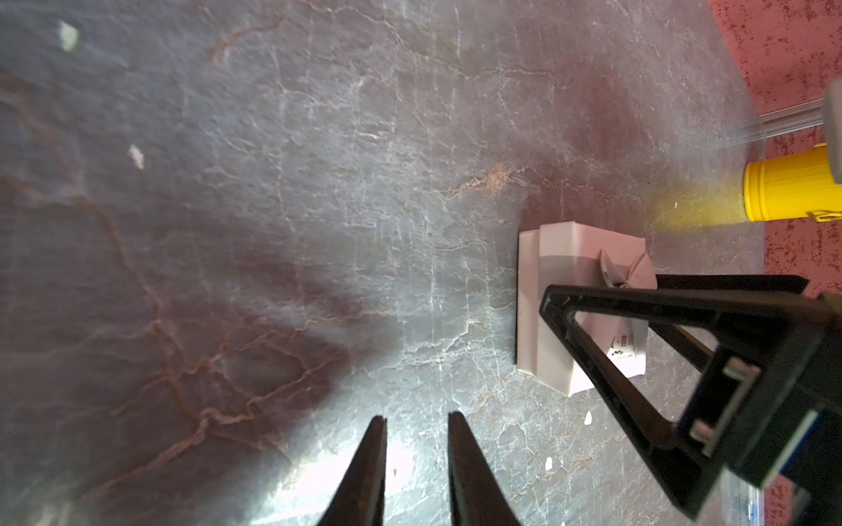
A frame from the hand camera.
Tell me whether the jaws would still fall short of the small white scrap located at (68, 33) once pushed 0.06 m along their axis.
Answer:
No.
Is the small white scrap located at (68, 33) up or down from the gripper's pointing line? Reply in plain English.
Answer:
In the gripper's own frame, pointing straight at the small white scrap located at (68, 33) requires the gripper to move up.
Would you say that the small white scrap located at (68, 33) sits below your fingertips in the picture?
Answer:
No.
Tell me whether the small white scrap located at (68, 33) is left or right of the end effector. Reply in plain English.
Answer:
Relative to my fingers, the small white scrap located at (68, 33) is on my left.
